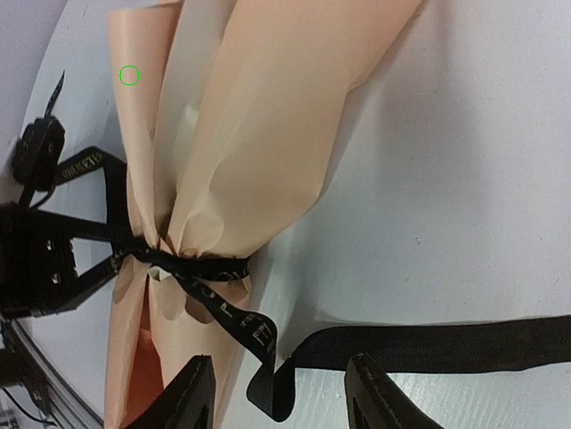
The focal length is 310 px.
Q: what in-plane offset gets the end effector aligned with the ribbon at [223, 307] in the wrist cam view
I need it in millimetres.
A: 24 millimetres to the left; 2 millimetres up.
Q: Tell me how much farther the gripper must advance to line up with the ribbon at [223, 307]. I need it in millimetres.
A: 27 millimetres.
